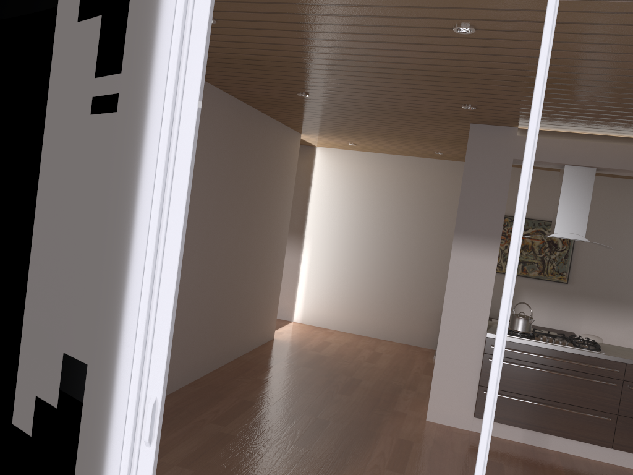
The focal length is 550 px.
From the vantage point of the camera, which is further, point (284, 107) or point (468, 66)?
point (284, 107)

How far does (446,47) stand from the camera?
2886mm

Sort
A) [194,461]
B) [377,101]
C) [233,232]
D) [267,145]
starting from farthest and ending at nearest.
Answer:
[267,145]
[233,232]
[377,101]
[194,461]

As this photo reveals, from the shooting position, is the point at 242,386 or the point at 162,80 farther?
the point at 242,386

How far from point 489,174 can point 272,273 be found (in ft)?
10.0

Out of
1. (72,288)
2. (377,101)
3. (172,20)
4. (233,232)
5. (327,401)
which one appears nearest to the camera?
(172,20)

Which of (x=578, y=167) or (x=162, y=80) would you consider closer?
(x=162, y=80)

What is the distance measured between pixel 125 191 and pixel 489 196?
3.67 meters

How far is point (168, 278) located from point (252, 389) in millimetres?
3573

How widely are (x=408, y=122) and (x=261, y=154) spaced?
1.66m

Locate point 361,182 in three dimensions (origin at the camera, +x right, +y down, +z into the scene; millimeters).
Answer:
(672, -810, 8112)

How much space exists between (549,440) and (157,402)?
13.1 feet

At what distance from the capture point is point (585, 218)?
4.66m

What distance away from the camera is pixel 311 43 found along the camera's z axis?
3.13 m

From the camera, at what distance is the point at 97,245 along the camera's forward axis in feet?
6.17

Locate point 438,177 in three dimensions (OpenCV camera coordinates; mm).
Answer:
(1738, -858, 7802)

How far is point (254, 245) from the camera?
6.15 m

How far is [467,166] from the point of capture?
486cm

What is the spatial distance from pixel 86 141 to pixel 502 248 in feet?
21.7

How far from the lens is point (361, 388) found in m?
5.65

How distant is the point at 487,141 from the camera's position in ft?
15.8

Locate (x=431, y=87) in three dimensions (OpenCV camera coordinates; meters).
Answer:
(0.79, -1.03, 3.76)

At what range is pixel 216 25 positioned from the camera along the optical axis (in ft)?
9.94
